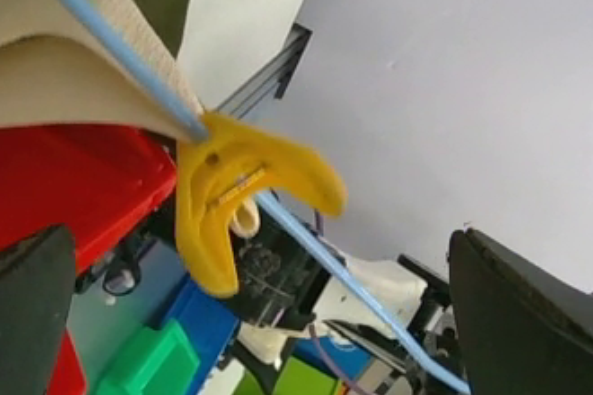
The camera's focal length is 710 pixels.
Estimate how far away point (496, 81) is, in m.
0.728
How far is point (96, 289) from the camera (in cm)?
54.7
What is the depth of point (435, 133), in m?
0.780
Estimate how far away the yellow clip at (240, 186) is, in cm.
15.5
